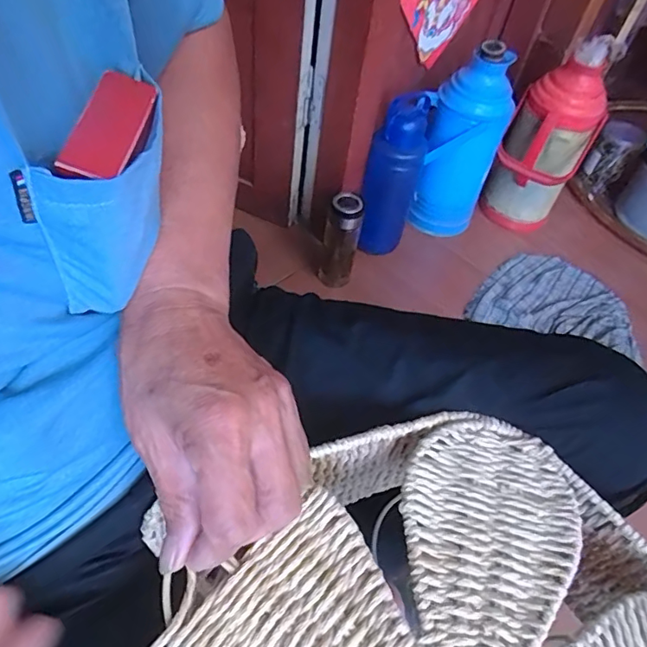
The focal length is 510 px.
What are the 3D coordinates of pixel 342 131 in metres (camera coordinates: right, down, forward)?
(0.032, -0.328, 0.874)

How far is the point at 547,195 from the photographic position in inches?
43.78

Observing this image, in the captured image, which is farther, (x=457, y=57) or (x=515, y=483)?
(x=457, y=57)

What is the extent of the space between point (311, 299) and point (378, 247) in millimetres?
644

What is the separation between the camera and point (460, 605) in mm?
276

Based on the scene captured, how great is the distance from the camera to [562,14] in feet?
3.396

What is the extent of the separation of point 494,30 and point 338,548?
46.63 inches

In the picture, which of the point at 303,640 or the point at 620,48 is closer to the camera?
the point at 303,640

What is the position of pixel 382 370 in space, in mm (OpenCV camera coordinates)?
(41, 33, 357)

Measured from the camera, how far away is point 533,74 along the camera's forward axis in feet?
3.671

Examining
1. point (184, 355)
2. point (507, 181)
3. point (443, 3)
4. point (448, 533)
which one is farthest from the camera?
point (507, 181)

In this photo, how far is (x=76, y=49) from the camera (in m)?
0.215

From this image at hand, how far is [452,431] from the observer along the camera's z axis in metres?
0.339

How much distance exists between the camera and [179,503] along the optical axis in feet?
0.840

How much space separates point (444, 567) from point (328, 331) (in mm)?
174

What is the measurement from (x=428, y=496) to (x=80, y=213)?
0.805 feet

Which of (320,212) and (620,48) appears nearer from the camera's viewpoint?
(320,212)

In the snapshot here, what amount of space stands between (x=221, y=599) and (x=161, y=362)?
0.126 meters

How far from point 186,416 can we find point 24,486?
8.9 cm

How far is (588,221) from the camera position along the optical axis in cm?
124.2

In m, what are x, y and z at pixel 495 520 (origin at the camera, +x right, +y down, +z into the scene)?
(0.104, 0.119, 0.309)

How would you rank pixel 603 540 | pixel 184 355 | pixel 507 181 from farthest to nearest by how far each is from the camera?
pixel 507 181 → pixel 603 540 → pixel 184 355

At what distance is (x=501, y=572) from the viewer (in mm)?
290
